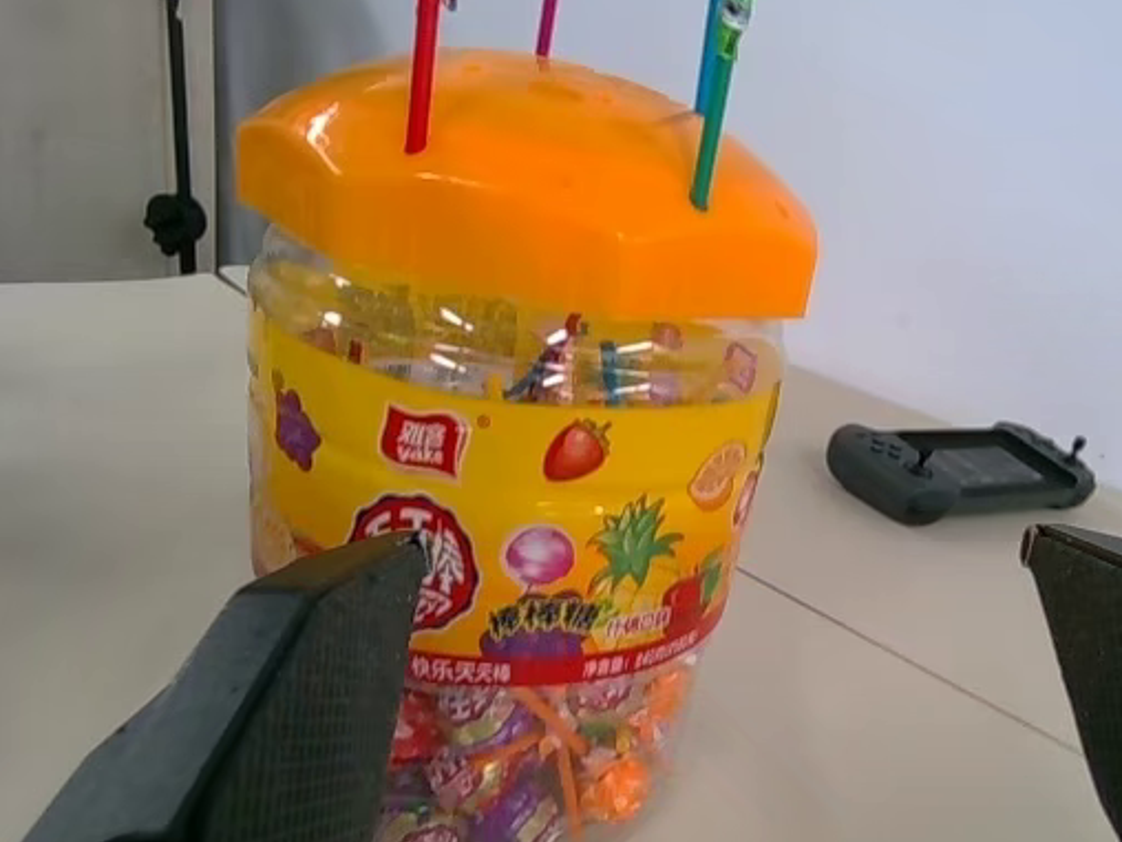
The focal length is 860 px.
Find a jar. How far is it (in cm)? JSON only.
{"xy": [515, 356], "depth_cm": 14.6}
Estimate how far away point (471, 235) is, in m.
0.14
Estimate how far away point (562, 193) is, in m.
0.14
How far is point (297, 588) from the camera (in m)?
0.07
